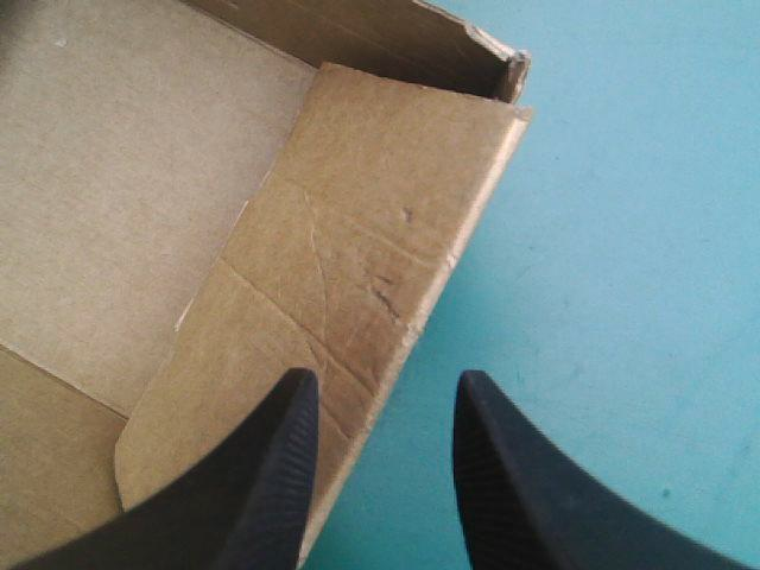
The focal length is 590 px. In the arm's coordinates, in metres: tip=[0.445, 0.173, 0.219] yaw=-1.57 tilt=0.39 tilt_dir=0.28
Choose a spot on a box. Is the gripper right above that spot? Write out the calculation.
Box: pixel (246, 184)
Going straight down, the gripper lands at: (390, 397)
Error right in the image ≈ -0.073 m
Error up in the image ≈ 0.064 m
Image right, in the arm's axes = (cos(yaw), sin(yaw)) = (cos(-1.57), sin(-1.57)) = (0.001, -1.000)
Image up, in the arm's axes = (-sin(yaw), cos(yaw)) = (1.000, 0.001)
Move = error right · image right + error up · image up = -0.073 · (0.001, -1.000) + 0.064 · (1.000, 0.001) = (0.064, 0.073) m
Target = tip + move = (0.445, 0.173) + (0.064, 0.073) = (0.509, 0.246) m
Distance to move = √(0.064² + 0.073²) = 0.097 m
Lined up (within 0.02 m)? 0.097 ≥ 0.02, so no
